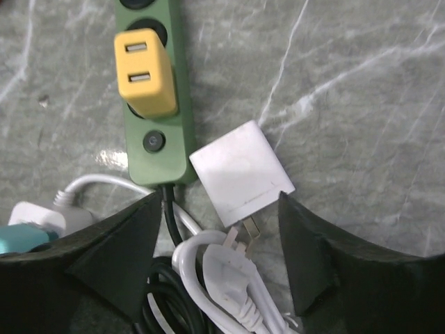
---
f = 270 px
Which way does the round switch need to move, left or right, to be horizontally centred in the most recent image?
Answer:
right
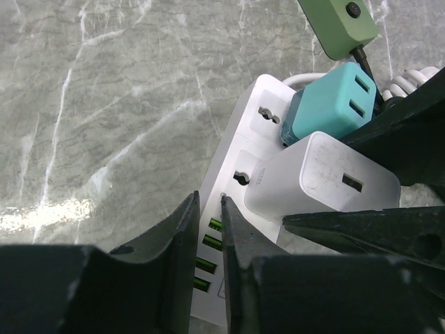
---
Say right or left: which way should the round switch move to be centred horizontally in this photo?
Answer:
left
